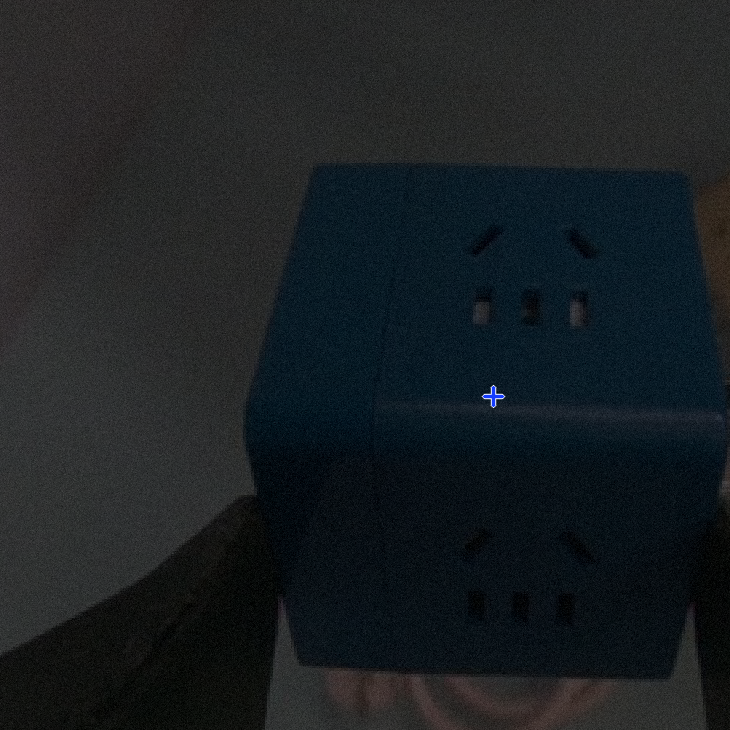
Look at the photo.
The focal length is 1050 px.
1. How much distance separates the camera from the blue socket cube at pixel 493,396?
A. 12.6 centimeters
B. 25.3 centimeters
A. 12.6 centimeters
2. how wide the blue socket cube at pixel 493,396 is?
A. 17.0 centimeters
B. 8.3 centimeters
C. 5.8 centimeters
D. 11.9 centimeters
C. 5.8 centimeters
